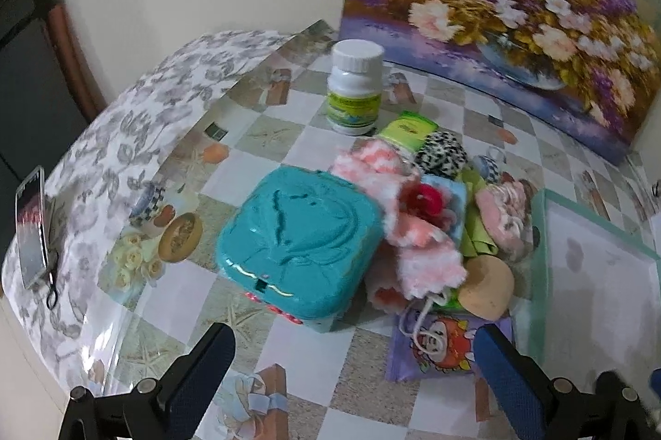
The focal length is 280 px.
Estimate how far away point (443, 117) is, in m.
0.339
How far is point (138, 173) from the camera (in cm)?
26.7
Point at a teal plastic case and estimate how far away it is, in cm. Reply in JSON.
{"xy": [298, 245], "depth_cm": 14.1}
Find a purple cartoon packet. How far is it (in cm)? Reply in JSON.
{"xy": [408, 363], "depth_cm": 18.8}
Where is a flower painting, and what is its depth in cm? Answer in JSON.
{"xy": [508, 44], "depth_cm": 31.2}
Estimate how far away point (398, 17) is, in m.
0.339
